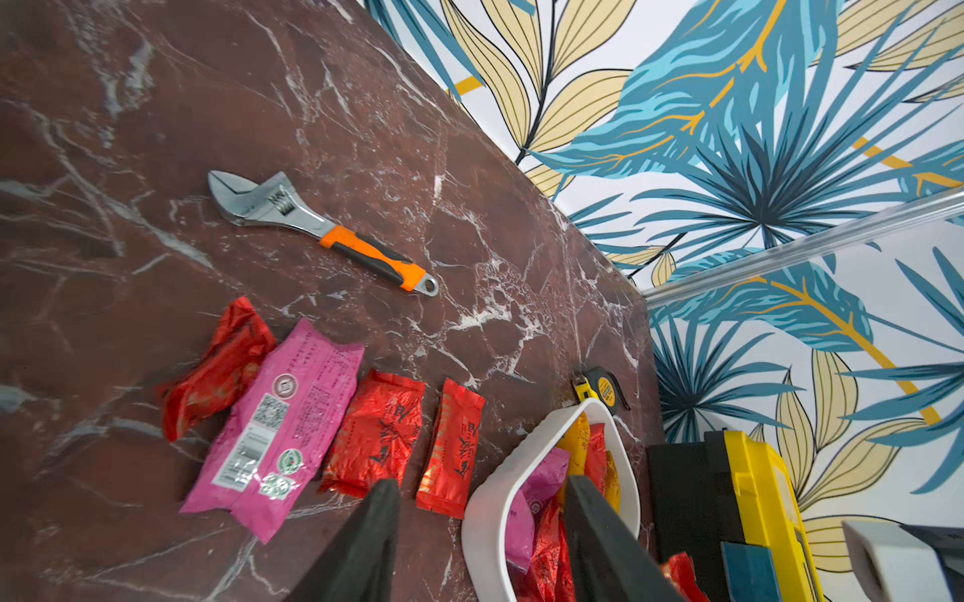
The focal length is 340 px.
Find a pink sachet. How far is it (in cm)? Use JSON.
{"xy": [269, 448], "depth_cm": 20.3}
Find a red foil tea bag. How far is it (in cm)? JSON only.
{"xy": [447, 479], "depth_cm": 30.3}
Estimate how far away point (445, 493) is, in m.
0.300
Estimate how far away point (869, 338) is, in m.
0.590
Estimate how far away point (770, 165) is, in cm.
57.5
